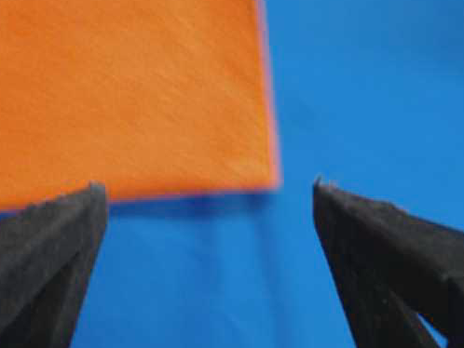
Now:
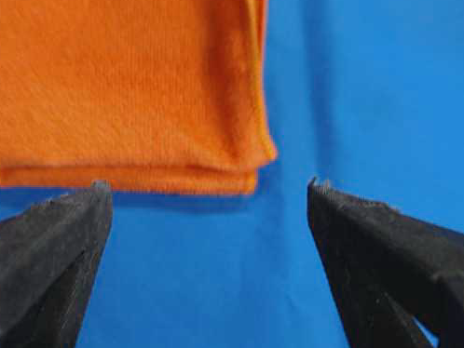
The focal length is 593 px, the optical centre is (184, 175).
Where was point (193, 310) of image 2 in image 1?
[130, 327]
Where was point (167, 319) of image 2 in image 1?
[106, 337]
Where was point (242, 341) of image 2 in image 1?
out of view
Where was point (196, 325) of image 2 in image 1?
[134, 340]
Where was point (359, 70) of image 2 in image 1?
[277, 83]
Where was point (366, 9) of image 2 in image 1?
[282, 22]
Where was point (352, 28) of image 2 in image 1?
[269, 42]
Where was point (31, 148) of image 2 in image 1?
out of view
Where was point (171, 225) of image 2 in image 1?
[105, 248]
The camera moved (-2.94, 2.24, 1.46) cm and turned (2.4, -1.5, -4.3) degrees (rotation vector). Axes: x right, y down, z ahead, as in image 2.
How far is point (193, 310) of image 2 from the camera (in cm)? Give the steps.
Same point in image 1: (130, 327)
Lens distortion: small
Without the rotation = (130, 327) rotated by (-2.4, 1.5, 4.3) degrees = (133, 349)
Shift in x = 133 - 193 = -60 px
Pixels from centre = 133 - 184 = -51 px
Depth = (focal length · move right - pixels from centre · move ahead) / shift = (593 · (-2.94) - (-51) · 1.46) / (-60) = (-1743.42 - (-74.46)) / (-60) = -1668.96 / (-60) = 27.8 cm
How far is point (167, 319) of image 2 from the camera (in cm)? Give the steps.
Same point in image 1: (106, 337)
Lens distortion: small
Without the rotation = (106, 337) rotated by (-2.4, 1.5, 4.3) degrees = (108, 358)
Shift in x = 108 - 167 = -59 px
Pixels from centre = 108 - 184 = -76 px
Depth = (focal length · move right - pixels from centre · move ahead) / shift = (593 · (-2.94) - (-76) · 1.46) / (-59) = (-1743.42 - (-110.96)) / (-59) = -1632.46 / (-59) = 27.7 cm
